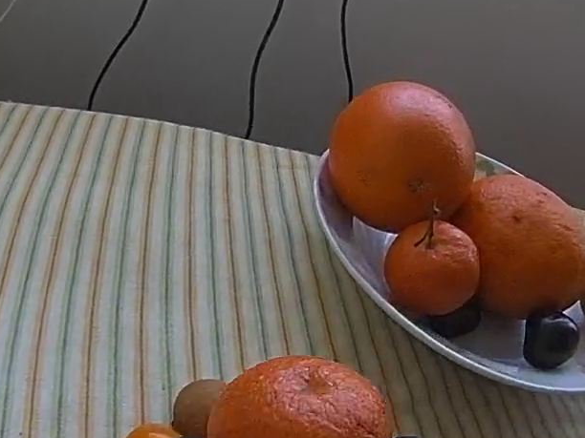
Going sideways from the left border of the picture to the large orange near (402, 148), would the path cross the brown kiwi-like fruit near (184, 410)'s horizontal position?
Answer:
Yes.
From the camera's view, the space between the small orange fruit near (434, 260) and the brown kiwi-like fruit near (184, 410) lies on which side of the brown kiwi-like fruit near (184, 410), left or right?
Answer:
Right.
